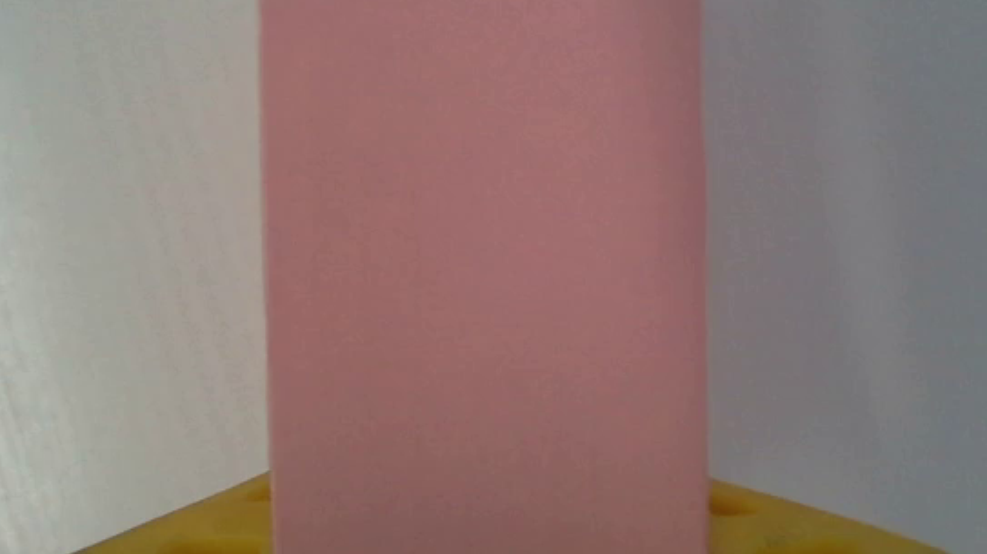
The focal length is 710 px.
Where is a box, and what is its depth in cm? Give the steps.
Pixel: (486, 247)
Opposite edges: (265, 231), (703, 222)
Size in pixels = sqrt((703 - 265)**2 + (231 - 222)**2) = 438 px
Real size ~ 3.7 cm
Depth = focal length * real size / size in pixels = 710 * 3.7 / 438 = 6.0 cm
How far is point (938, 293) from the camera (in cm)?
18.8
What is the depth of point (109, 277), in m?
0.153
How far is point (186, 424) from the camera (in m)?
0.156
